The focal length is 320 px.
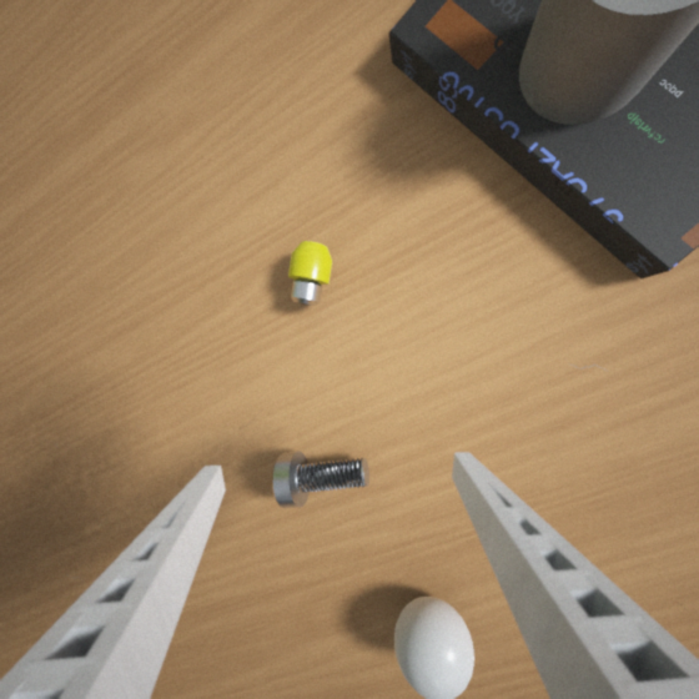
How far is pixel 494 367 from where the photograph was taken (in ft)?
0.581

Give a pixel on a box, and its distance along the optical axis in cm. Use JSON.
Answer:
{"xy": [573, 166], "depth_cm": 14.9}

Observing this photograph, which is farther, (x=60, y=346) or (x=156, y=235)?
(x=60, y=346)

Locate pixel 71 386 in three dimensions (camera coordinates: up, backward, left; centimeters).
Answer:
(-2.8, -24.3, 20.9)

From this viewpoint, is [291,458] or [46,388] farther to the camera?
[46,388]

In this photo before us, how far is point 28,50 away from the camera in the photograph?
24.7 centimetres

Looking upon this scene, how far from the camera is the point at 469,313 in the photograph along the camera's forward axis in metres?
0.179

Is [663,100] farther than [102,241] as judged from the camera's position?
No

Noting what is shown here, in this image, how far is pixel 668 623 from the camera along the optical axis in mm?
161

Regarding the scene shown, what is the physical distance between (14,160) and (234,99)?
192mm

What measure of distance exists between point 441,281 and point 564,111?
8.9 cm

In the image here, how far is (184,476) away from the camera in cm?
22.3

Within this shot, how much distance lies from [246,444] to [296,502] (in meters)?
0.056

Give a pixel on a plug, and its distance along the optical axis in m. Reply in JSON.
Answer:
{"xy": [310, 272], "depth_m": 0.176}

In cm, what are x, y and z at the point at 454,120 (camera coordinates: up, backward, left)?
(12.7, -17.9, -5.9)

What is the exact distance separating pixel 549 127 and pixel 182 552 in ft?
0.694

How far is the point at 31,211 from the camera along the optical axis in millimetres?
249

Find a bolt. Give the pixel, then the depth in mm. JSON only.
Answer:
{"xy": [313, 477], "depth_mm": 179}

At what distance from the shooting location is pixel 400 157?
7.34 inches

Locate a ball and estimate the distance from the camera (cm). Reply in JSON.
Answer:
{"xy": [433, 648], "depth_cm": 15.2}

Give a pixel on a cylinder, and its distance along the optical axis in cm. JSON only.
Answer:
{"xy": [598, 54], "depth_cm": 11.5}

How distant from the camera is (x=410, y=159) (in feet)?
0.608
